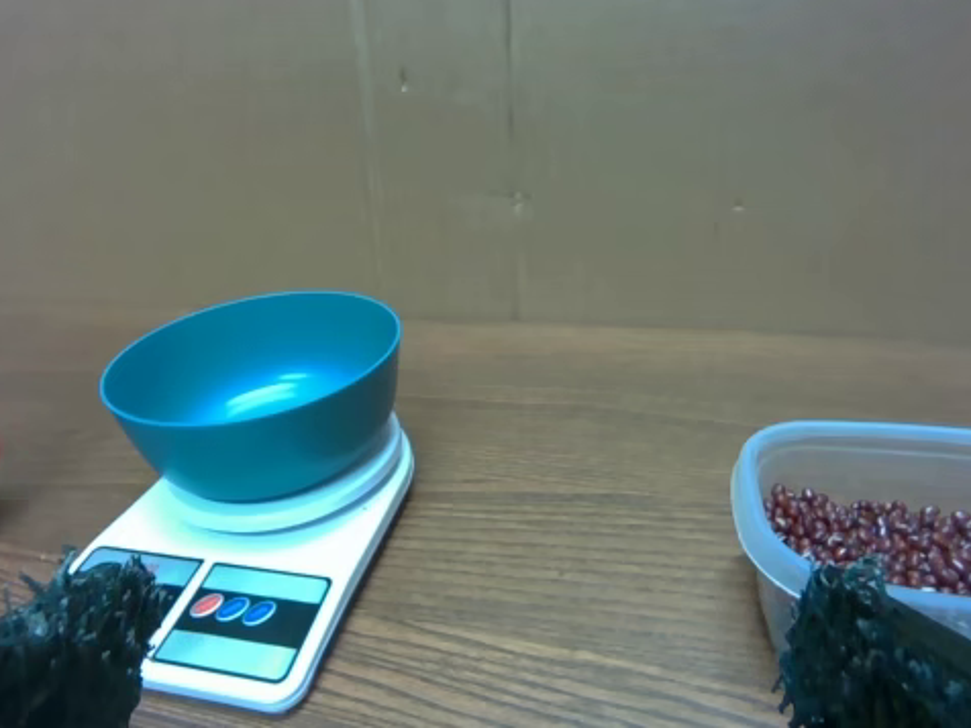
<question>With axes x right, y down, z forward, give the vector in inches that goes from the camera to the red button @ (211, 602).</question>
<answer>(-5.1, 4.7, 12.5)</answer>
